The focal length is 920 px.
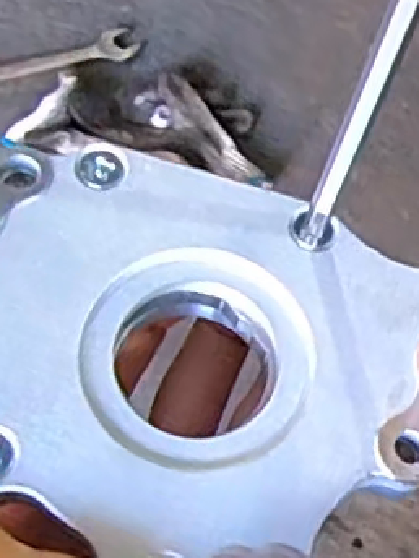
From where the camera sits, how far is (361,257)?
0.228m

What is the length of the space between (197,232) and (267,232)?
17 mm

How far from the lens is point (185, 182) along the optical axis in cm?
23.0

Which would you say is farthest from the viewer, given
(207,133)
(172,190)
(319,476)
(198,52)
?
(198,52)

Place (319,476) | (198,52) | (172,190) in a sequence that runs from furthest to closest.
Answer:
1. (198,52)
2. (172,190)
3. (319,476)

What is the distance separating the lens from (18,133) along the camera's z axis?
82.2 centimetres

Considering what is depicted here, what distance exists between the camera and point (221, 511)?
197mm

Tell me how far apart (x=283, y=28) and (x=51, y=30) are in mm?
234

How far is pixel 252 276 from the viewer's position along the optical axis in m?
0.224

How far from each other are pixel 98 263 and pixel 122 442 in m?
0.043

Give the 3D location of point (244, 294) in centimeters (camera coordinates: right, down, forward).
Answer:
(0.9, 0.4, 22.3)

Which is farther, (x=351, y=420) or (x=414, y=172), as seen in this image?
(x=414, y=172)

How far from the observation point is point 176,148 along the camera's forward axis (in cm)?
81.8

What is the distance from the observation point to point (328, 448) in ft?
0.677

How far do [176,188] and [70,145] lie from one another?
58.3cm

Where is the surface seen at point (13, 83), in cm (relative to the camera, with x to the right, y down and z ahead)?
(-18.3, -18.5, 88.4)

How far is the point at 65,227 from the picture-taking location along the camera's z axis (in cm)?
22.1

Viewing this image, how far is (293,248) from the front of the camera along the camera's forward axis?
0.227 m

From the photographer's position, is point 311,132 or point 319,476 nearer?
point 319,476

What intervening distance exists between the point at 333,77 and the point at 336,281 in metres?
0.723

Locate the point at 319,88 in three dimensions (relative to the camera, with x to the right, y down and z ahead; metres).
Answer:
(0.109, -0.189, 0.898)

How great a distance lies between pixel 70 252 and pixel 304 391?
6.4cm

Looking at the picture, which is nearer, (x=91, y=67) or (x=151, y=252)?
(x=151, y=252)
